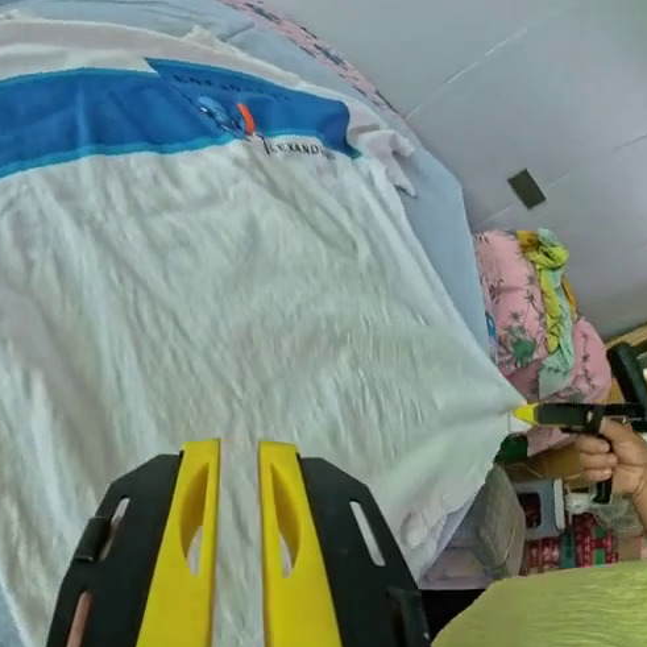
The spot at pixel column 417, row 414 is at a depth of 39.3 cm.
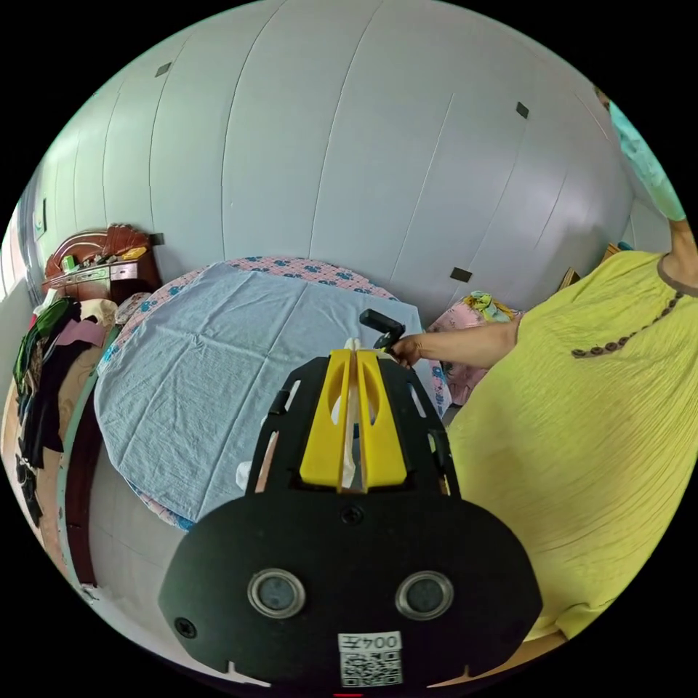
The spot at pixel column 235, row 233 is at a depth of 112.2 cm.
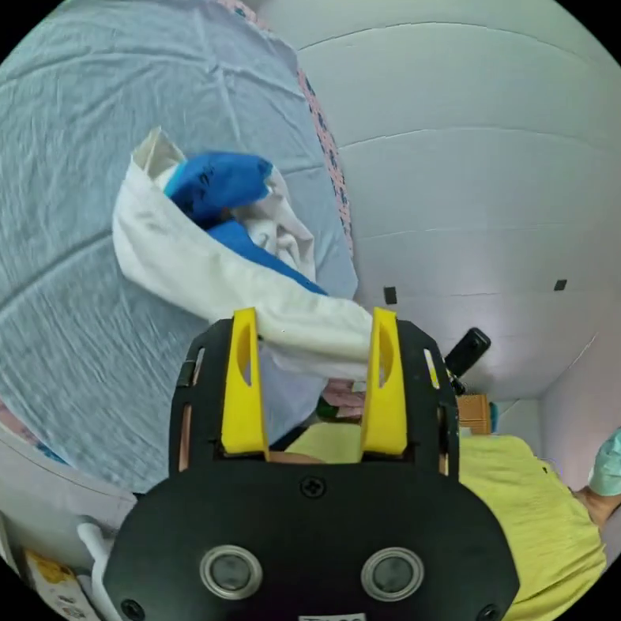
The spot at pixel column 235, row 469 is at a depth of 4.8 cm.
